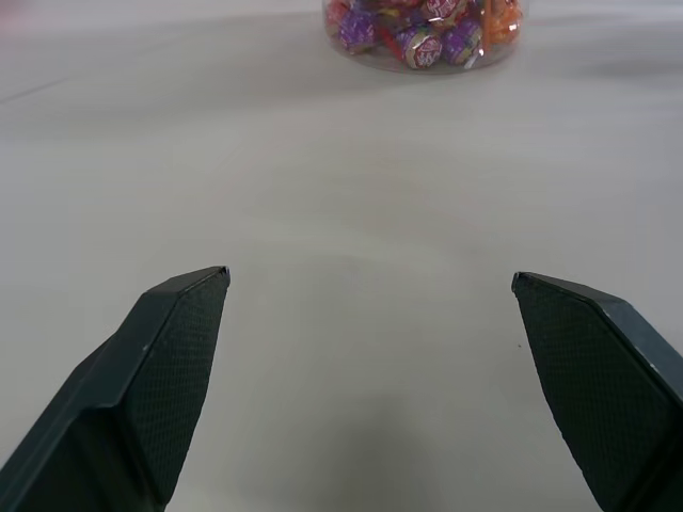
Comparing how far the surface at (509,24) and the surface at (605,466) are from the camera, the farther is the surface at (509,24).
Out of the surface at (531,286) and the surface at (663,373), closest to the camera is the surface at (663,373).
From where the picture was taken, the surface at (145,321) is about 67 mm away.
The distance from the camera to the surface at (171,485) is 69 mm.
